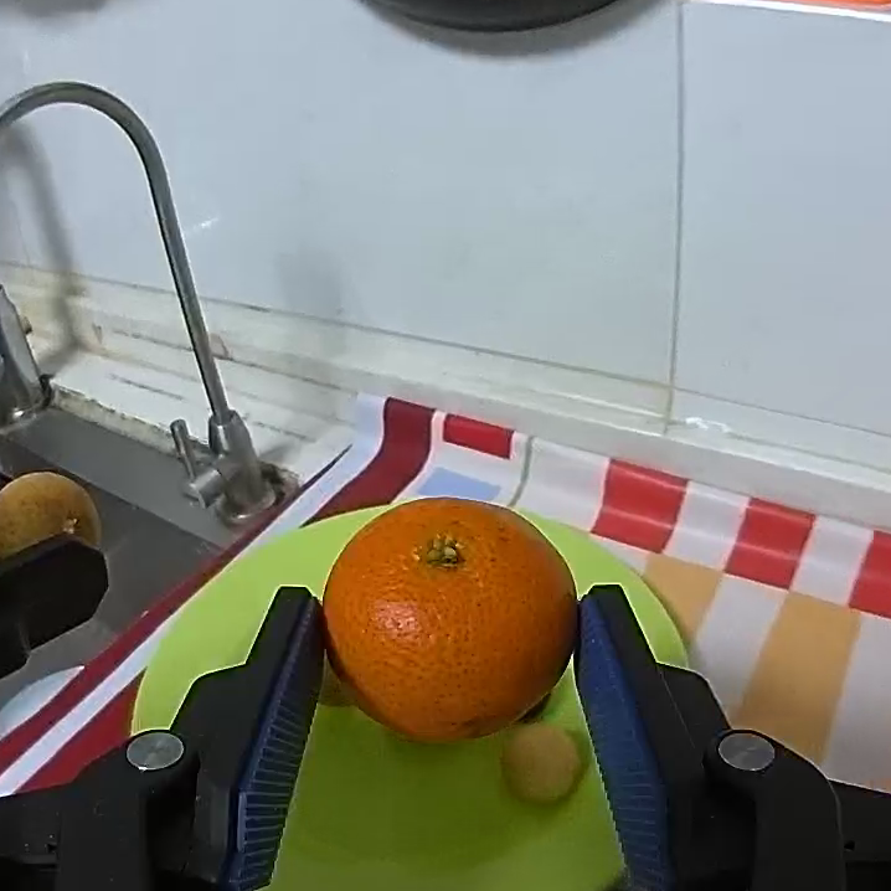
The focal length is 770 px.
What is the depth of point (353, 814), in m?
0.247
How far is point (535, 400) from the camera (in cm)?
39.8
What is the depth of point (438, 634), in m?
0.106
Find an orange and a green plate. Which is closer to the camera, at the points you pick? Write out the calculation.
Orange: at (451, 616), depth ≈ 10.7 cm
Green plate: at (438, 864), depth ≈ 22.5 cm
Compare the depths: 10.7 < 22.5
Closer: orange
